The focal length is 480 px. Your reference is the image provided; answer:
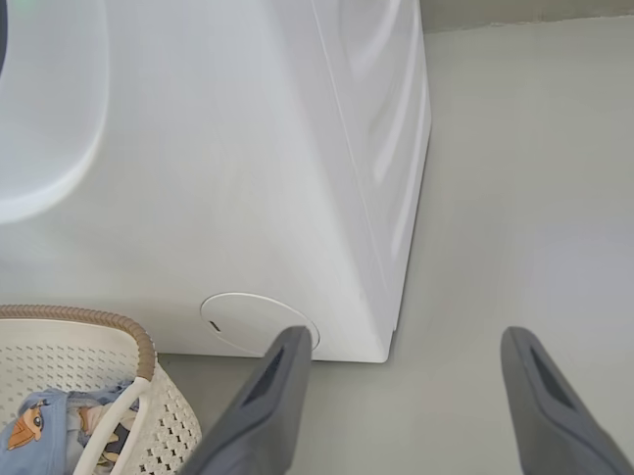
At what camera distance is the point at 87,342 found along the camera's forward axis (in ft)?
1.431

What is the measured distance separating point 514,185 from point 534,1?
1.474 ft

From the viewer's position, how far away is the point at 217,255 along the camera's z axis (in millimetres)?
350

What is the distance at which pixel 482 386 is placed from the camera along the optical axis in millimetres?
399

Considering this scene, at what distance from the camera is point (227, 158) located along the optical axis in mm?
276

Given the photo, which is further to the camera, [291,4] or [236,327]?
[236,327]

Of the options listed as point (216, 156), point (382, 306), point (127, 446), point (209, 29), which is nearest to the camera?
point (209, 29)

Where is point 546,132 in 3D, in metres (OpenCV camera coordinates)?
(0.302, -0.140, 0.618)

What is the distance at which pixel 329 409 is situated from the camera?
427 mm

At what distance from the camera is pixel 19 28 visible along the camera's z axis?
10.73 inches

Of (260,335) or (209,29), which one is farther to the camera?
(260,335)

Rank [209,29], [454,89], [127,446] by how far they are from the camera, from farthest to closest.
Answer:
[454,89]
[127,446]
[209,29]

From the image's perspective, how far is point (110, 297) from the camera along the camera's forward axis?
1.416 ft

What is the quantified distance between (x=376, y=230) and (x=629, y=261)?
271 millimetres

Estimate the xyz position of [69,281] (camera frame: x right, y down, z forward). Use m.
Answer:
(-0.199, 0.037, 0.426)

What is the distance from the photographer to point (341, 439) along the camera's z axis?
405mm

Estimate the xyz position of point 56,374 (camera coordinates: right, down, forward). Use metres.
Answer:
(-0.244, 0.130, 0.490)

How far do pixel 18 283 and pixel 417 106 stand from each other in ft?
1.421

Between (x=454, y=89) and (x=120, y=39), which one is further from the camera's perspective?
(x=454, y=89)

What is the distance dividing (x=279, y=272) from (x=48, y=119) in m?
0.166

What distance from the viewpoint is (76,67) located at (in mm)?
277

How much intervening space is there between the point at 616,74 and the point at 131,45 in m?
0.696

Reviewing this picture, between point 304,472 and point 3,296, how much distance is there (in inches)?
12.43
